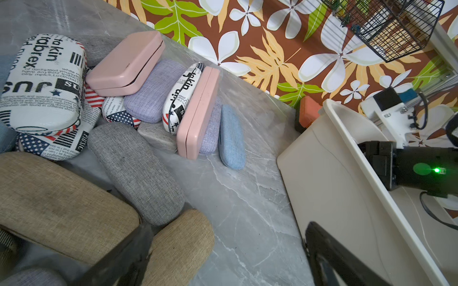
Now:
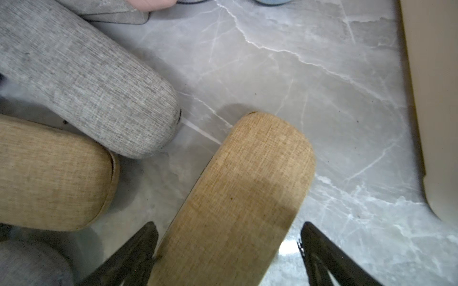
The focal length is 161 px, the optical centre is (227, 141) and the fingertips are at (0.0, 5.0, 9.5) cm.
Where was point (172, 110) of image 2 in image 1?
[182, 205]
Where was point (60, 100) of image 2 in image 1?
[132, 185]
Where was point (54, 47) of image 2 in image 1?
[138, 159]
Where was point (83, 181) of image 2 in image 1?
[127, 232]
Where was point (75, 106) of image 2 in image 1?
[139, 190]
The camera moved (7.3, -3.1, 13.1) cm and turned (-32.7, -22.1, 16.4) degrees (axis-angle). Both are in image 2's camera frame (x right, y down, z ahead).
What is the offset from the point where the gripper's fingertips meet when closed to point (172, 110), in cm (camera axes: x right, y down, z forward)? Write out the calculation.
Match in image 1: (182, 205)
Lens distortion: small
Without the rotation = (182, 205) rotated by (32.7, 22.1, -16.4) degrees = (252, 110)
Shift in x = 252 - 172 = 80 px
Pixels from centre = 252 - 227 = 25 px
Depth = (focal length · move right - pixels from centre · move ahead) / shift = (161 · 7.3 - 25 · 13.1) / 80 = (1175.3 - 327.5) / 80 = 847.8 / 80 = 10.6 cm
Right of the camera ≈ -3.7 cm
Down from the camera ≈ -1.9 cm
Offset = (right, down, depth) - fingertips = (-3.7, -1.9, 10.6) - (0.0, 5.0, 9.5) = (-3.7, -6.9, 1.1) cm
Would closing now pinch that exact spot? no
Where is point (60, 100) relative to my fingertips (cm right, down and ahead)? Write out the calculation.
Match in image 1: (132, 185)
Lens distortion: small
Without the rotation = (132, 185) rotated by (32.7, 22.1, -16.4) degrees = (206, 105)
Shift in x = 206 - 60 = 146 px
Pixels from centre = 206 - 227 = -21 px
Depth = (focal length · move right - pixels from centre · move ahead) / shift = (161 · 7.3 - (-21) · 13.1) / 146 = (1175.3 - (-275.1)) / 146 = 1450.4 / 146 = 9.9 cm
Right of the camera ≈ -10.4 cm
Down from the camera ≈ -2.4 cm
Offset = (right, down, depth) - fingertips = (-10.4, -2.4, 9.9) - (0.0, 5.0, 9.5) = (-10.4, -7.4, 0.4) cm
Would closing now pinch that exact spot? no
